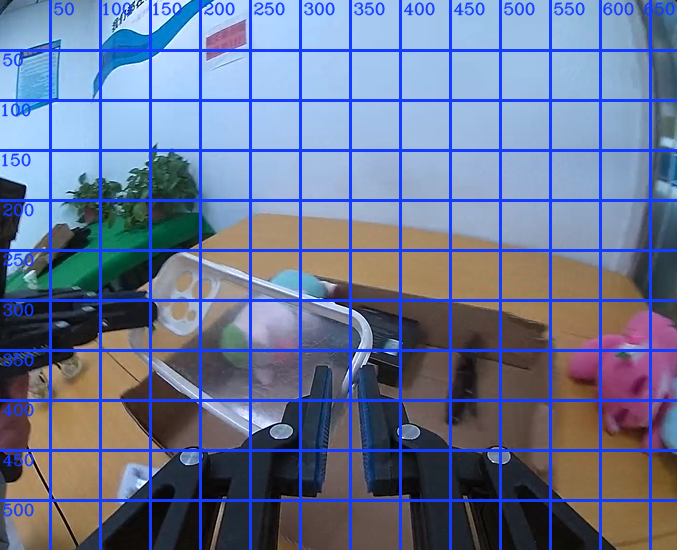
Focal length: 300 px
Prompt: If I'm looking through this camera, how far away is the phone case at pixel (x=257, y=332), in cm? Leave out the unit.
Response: 16.3

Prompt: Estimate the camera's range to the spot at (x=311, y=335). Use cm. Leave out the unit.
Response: 15.9

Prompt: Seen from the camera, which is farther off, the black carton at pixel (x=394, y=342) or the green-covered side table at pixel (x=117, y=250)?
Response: green-covered side table

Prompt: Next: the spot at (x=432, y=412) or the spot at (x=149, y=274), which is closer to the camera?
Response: spot at (x=432, y=412)

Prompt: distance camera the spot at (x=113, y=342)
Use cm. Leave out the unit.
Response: 47.8

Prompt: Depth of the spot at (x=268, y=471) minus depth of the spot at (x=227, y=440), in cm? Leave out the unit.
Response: -24.2

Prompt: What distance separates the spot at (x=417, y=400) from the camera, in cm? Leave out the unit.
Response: 34.7

